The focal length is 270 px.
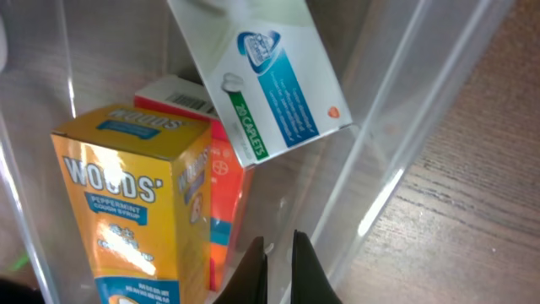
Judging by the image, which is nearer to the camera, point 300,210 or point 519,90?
point 519,90

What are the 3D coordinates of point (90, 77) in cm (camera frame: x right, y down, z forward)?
(-12.6, -5.2, 19.3)

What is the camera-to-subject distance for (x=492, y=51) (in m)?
0.138

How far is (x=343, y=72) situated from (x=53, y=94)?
0.695 ft

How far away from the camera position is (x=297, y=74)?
4.32 inches

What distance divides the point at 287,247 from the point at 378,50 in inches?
6.45

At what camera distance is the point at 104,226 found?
0.431ft

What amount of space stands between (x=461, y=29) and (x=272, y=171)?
0.445 feet

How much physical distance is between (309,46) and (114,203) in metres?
0.108

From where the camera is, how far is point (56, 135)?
112 mm

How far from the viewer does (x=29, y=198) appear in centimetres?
27.2

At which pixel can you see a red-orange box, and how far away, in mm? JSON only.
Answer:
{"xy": [224, 194], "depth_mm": 161}

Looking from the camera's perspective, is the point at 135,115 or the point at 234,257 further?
the point at 234,257

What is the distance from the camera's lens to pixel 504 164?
0.163 metres

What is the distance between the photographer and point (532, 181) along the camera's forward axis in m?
0.164

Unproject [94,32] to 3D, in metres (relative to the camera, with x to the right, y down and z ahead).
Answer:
(-0.112, -0.077, 0.176)

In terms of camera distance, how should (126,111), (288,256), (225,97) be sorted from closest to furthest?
(225,97) < (126,111) < (288,256)

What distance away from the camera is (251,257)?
0.247 ft
